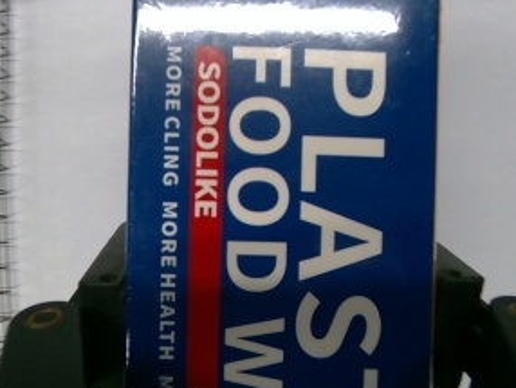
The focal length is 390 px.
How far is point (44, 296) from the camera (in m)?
0.212
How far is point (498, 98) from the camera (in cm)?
20.1
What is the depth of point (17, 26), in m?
0.221
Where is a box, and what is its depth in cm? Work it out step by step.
Position in the image: (282, 221)
Edges: (130, 210), (433, 215)
Size in pixels = √((433 - 130)² + (215 - 210)²) = 303 px
Real size ≈ 4.4 cm
Depth = focal length · real size / size in pixels = 390 · 4.4 / 303 = 5.7 cm
